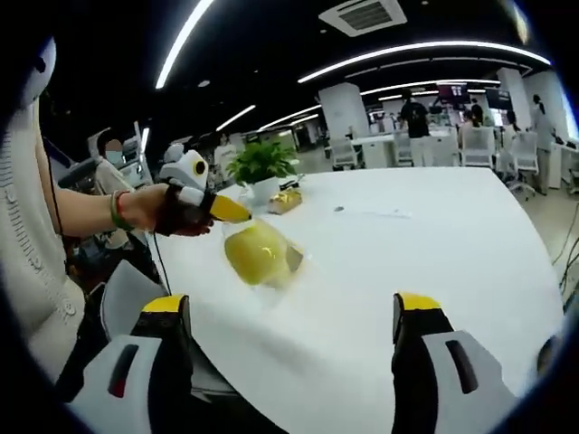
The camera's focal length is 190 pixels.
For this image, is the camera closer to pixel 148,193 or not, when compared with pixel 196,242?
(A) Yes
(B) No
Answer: (A)
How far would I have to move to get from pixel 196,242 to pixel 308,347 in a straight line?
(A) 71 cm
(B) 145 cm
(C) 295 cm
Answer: (A)
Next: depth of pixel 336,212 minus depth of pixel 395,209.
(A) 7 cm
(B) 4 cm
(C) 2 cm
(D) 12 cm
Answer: (D)
